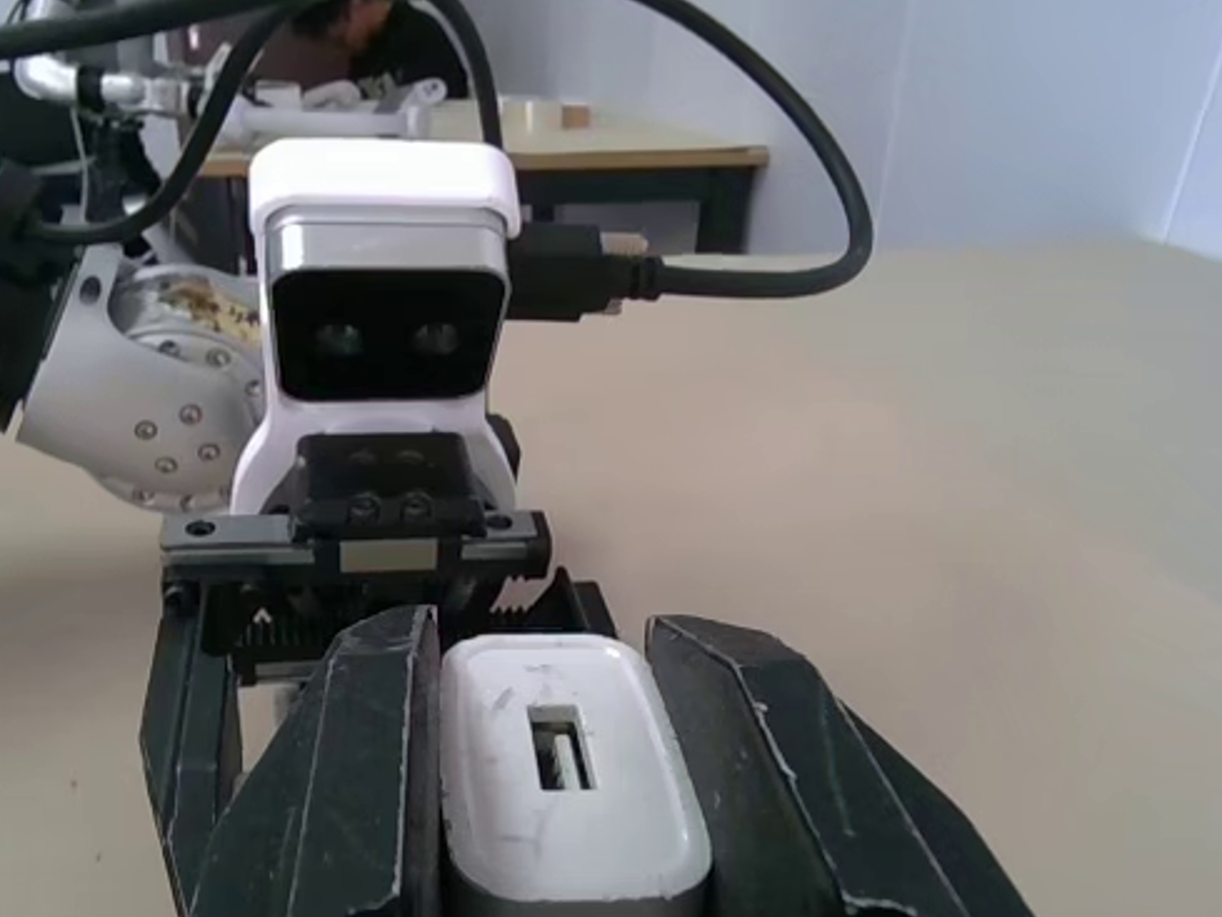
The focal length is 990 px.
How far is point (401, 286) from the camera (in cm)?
16.9
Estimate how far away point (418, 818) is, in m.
0.065
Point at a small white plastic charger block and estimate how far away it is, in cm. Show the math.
Pixel: (301, 173)
Opposite edges: (251, 190), (516, 185)
Apparent span = √((516 − 251)² + (190 − 185)²) = 265 px
Actual span ≈ 4.5 cm
Distance from the camera = focal length × actual span ÷ apparent span = 990 × 4.5 ÷ 265 = 16.8 cm
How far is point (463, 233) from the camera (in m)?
0.169
